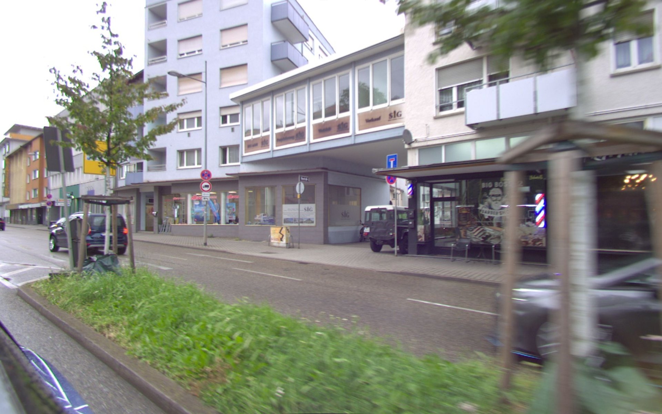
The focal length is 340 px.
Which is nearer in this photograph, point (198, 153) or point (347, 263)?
point (347, 263)

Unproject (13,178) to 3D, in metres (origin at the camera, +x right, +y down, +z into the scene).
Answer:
(-57.26, -4.78, 63.03)

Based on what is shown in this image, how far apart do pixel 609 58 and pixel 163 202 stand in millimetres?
30793

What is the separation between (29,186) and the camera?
56.1 meters

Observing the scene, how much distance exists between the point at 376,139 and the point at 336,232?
6.90 meters

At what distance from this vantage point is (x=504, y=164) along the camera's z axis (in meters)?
10.4

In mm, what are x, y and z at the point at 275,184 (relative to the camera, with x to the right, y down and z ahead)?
(-3050, -1242, 20792)

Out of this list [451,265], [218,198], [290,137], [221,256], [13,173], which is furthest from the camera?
[13,173]

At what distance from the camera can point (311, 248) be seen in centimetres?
1820

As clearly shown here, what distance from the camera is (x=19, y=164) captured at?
60.8m

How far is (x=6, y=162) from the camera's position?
214ft

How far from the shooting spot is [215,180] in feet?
78.6

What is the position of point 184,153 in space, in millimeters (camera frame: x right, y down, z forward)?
(-10643, -3860, 25922)

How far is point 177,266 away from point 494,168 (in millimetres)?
10815

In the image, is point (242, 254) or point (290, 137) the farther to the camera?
point (290, 137)

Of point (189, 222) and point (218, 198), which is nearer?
point (189, 222)

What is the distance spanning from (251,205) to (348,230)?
6737 mm

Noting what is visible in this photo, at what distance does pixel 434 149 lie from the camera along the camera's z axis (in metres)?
13.3

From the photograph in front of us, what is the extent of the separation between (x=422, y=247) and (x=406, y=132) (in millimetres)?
4645

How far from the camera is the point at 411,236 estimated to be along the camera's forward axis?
1533 cm

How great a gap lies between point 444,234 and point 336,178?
7411mm

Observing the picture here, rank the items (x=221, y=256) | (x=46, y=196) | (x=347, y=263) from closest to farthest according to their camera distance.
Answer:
(x=347, y=263)
(x=221, y=256)
(x=46, y=196)

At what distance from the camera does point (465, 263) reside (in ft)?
39.0
